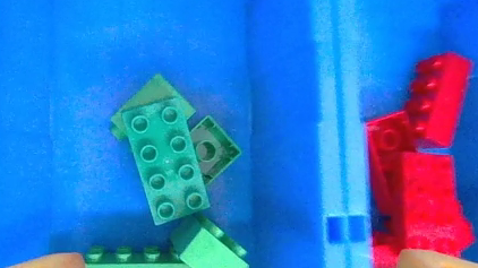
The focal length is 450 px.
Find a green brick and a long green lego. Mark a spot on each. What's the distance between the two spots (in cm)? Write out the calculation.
Green brick: at (201, 244), depth ≈ 22.1 cm
Long green lego: at (158, 132), depth ≈ 23.7 cm
Difference in the image plane ≈ 6.0 cm
Depth difference = 23.7 - 22.1 = 1.6 cm
Total distance = √(difference in the image plane² + depth difference²) = √(6.0² + 1.6²) = 6.2 cm
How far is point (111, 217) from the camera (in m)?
0.274
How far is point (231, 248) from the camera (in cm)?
23.2
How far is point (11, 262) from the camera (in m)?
0.187
